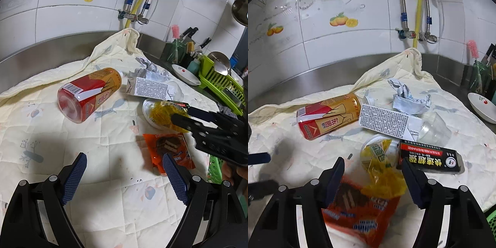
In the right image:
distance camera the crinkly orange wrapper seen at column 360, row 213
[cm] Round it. 11 cm.
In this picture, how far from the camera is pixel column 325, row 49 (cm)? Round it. 32 cm.
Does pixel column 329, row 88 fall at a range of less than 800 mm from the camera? Yep.
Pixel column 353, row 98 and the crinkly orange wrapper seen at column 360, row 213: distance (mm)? 212 mm.
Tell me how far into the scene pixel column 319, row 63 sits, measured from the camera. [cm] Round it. 34 cm.
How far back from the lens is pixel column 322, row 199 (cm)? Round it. 6 cm.
